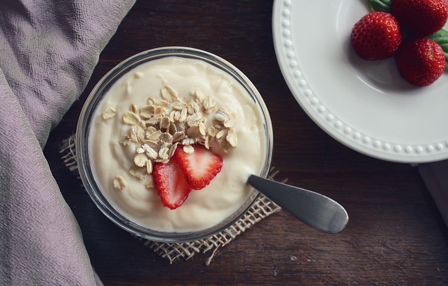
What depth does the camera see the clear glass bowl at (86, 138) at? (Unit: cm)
around 42 cm
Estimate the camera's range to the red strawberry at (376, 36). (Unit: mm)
around 428 mm
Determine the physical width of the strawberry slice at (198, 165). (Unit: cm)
around 3 cm
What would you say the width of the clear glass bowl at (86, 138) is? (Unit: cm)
around 12 cm
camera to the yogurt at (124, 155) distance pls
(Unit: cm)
around 40 cm
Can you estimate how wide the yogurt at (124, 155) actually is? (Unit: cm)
around 10 cm
